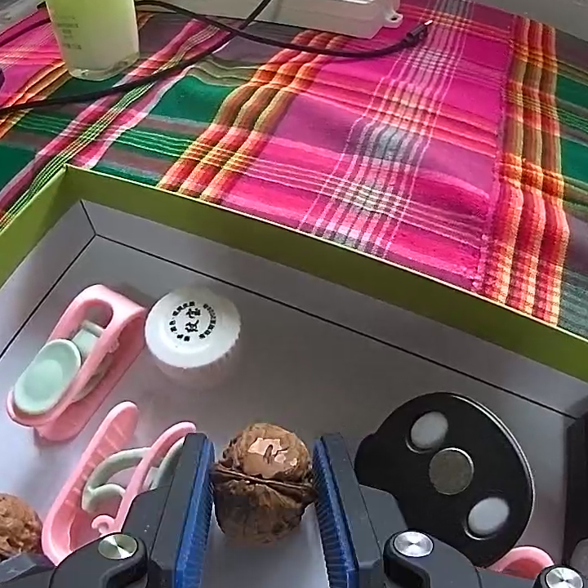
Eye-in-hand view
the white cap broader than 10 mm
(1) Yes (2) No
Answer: (1) Yes
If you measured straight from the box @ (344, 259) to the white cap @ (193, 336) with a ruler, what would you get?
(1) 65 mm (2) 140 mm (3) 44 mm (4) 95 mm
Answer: (3) 44 mm
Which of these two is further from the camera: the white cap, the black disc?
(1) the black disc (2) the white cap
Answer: (2) the white cap
